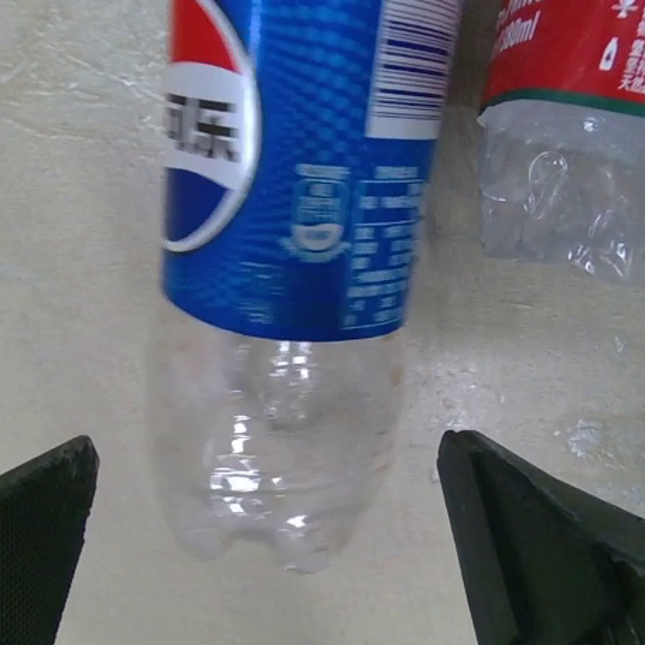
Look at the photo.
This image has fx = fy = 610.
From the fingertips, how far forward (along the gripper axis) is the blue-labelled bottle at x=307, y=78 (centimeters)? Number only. 1.9
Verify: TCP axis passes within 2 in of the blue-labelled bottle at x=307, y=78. No
